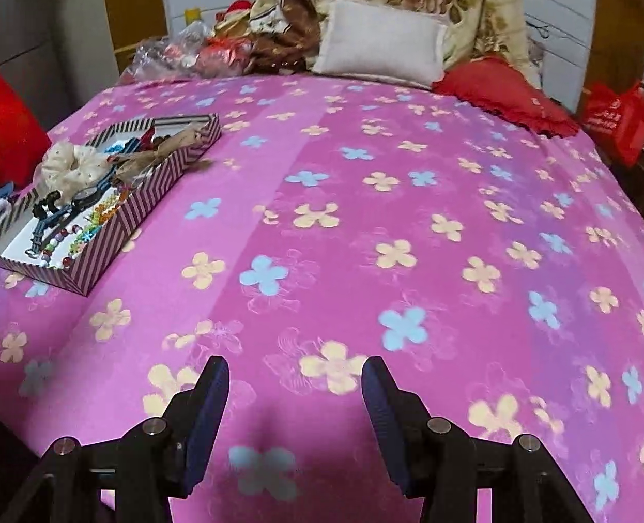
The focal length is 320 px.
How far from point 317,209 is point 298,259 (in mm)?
73

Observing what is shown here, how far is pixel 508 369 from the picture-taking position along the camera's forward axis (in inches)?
7.84

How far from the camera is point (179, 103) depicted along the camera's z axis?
2.000 ft

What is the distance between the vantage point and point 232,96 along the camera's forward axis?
61.2 centimetres

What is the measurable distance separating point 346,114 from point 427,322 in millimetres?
423

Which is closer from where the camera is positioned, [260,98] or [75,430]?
[75,430]

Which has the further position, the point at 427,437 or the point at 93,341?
the point at 93,341

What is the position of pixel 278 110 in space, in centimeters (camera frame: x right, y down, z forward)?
(-7.4, -27.7, 53.2)

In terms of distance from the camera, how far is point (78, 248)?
25.3cm

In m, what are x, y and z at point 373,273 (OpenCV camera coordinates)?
(0.043, 0.010, 0.261)

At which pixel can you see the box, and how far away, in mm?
[143,212], 299 mm

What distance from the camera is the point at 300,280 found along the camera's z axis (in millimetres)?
253

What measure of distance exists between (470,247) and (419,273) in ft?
0.239

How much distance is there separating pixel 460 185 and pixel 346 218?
0.175m

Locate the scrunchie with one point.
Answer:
[73,165]

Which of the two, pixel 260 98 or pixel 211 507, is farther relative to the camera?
pixel 260 98

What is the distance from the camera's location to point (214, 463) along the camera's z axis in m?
0.151

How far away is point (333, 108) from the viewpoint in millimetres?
544

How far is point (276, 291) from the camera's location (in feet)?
0.802
